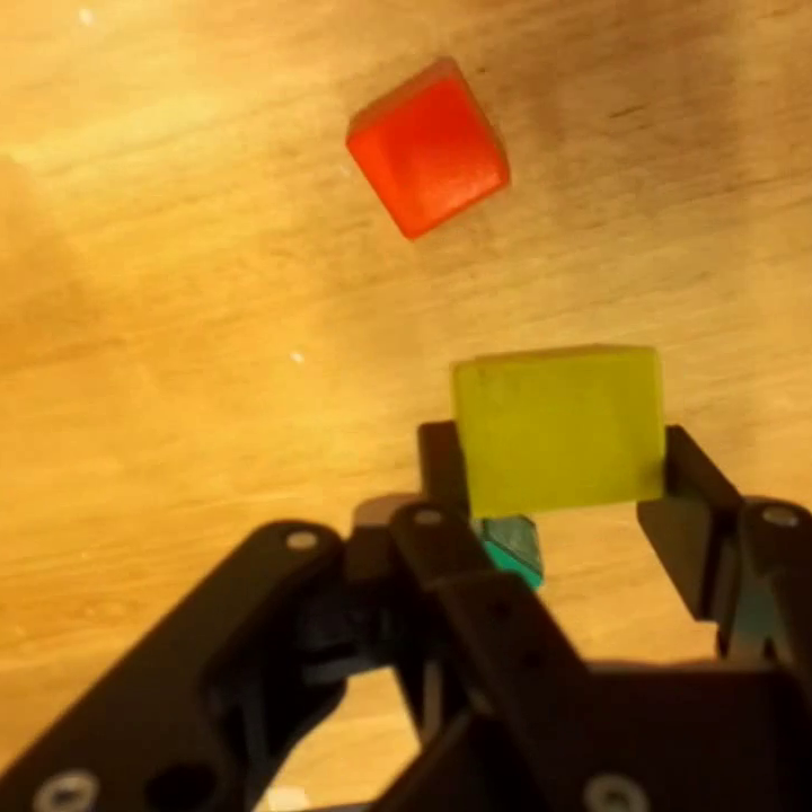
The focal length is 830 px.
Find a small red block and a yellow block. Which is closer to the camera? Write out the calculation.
Small red block: at (425, 150), depth ≈ 24.0 cm
Yellow block: at (561, 407), depth ≈ 15.3 cm
Depths: 15.3 < 24.0
Answer: yellow block
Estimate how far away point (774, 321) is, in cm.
30.1
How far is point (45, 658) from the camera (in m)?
0.41
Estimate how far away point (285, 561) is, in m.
0.11
